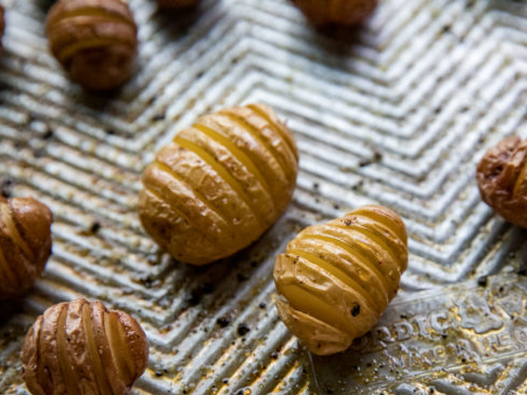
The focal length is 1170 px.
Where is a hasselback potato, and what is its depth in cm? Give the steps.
Pixel: (219, 183)
Edge pixels: (157, 242), (283, 124)
Span in pixels = sqrt((283 - 157)^2 + (242 - 124)^2) = 173 px
Physical span: about 4.7 cm
Distance from the camera = focal length * physical span / span in pixels = 1170 * 4.7 / 173 = 31.8 cm
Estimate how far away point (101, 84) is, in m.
0.357
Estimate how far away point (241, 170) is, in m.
0.314
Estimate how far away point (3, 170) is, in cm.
35.0
